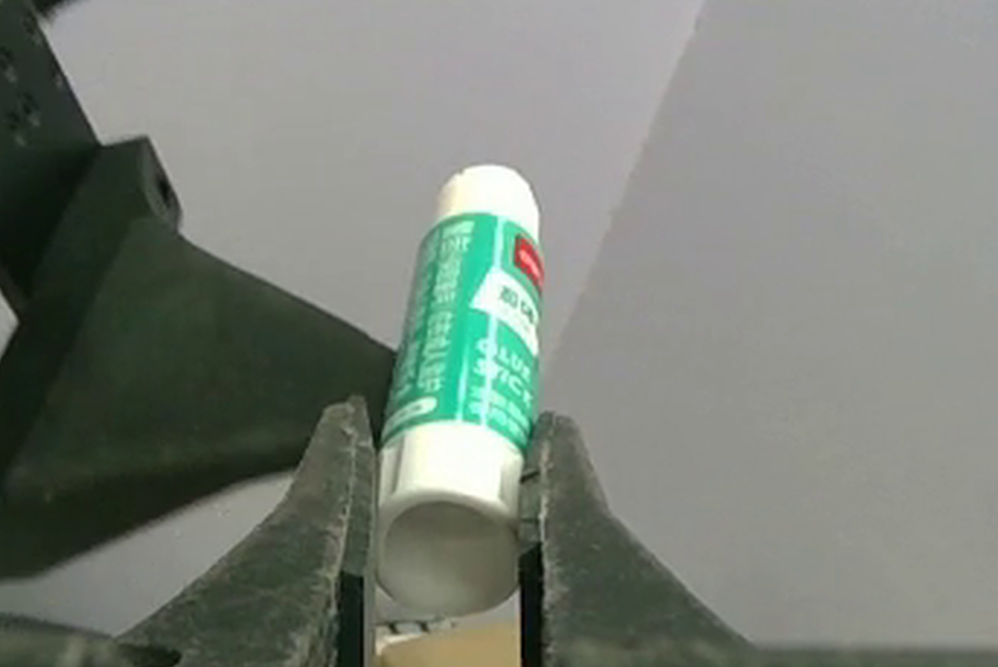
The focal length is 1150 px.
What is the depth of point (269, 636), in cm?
8.0
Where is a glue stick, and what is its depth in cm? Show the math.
Location: (461, 409)
Endpoints: (393, 383), (535, 398)
Size in pixels = sqrt((535 - 393)^2 + (398 - 383)^2) = 143 px
True size: about 1.7 cm
Depth = focal length * true size / size in pixels = 1150 * 1.7 / 143 = 13.7 cm
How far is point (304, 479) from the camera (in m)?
0.116
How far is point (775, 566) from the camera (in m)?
0.731
